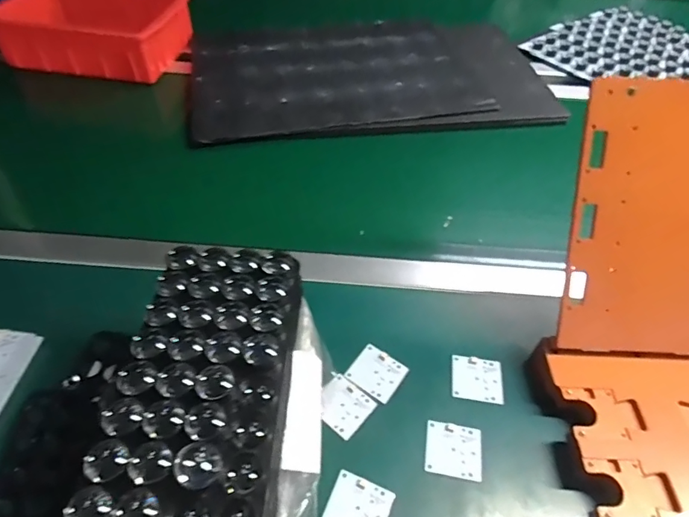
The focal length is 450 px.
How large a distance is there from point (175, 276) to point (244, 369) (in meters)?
0.090

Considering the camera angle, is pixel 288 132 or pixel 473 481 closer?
pixel 473 481

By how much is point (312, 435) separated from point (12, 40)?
0.817 metres

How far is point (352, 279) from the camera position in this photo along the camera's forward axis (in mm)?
527

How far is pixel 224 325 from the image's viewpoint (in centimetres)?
29.9

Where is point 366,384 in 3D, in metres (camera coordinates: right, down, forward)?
(0.021, 0.120, 0.431)

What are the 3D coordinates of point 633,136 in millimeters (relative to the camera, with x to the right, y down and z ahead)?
(237, -100, 371)

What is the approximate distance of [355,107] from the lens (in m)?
0.706

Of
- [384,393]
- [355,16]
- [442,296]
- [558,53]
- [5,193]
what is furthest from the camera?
[355,16]

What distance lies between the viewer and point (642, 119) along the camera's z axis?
369 millimetres

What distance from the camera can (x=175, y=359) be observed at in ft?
0.925

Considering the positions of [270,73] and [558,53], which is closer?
[270,73]

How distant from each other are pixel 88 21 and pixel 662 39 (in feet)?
3.670

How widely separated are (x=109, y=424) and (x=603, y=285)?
39.4cm

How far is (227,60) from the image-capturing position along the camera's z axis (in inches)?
30.94

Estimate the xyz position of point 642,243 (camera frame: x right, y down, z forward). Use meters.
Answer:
(0.254, -0.013, 0.386)

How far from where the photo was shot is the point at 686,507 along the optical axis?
33.7 cm

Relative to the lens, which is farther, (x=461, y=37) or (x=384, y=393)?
(x=461, y=37)

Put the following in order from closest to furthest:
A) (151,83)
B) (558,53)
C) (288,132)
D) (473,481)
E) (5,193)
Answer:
(473,481) → (288,132) → (151,83) → (558,53) → (5,193)

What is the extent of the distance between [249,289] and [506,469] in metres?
0.266

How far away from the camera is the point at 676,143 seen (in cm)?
37.4

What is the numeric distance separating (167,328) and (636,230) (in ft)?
1.247

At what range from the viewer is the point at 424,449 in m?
0.395
